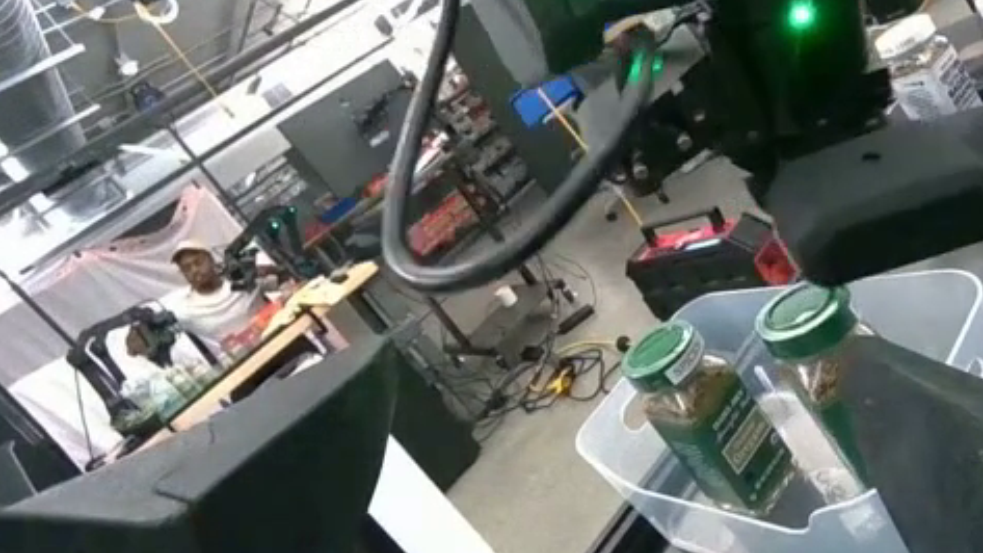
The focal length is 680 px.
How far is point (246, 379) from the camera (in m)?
2.526
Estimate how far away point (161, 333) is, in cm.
271.0
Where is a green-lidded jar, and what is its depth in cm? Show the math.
Location: (701, 406)
Edges: (648, 336), (774, 503)
Apparent span = √((774 - 648)² + (503 - 336)²) = 209 px
Physical span ≈ 11.3 cm
Distance from the camera = focal length · physical span / apparent span = 680 · 11.3 / 209 = 36.8 cm
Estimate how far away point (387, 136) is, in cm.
327.6
